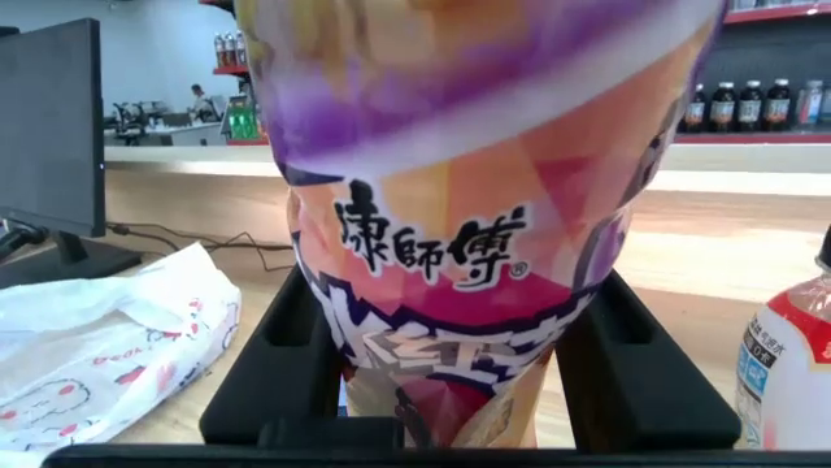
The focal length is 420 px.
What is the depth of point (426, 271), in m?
0.063
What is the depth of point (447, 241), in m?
0.060
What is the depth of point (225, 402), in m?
0.070
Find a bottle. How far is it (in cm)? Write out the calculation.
Location: (751, 96)
Endpoints: (748, 132), (752, 81)
Apparent size = sqrt((752 - 748)^2 + (132 - 81)^2) = 51 px
Real size ≈ 17.2 cm
Distance = focal length * real size / apparent size = 420 * 17.2 / 51 = 141.6 cm
